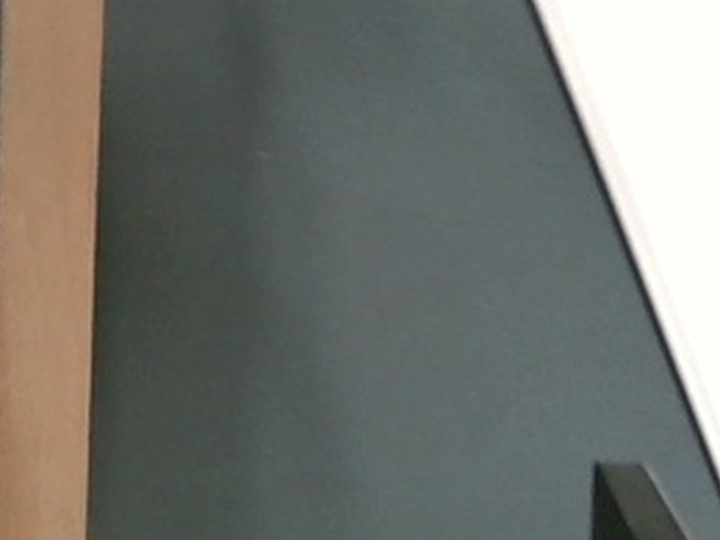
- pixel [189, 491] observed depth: 43 centimeters
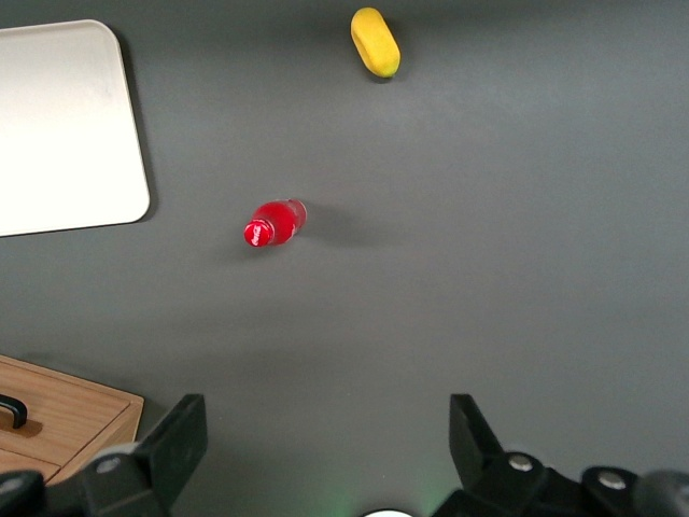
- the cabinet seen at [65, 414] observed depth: 58 centimeters
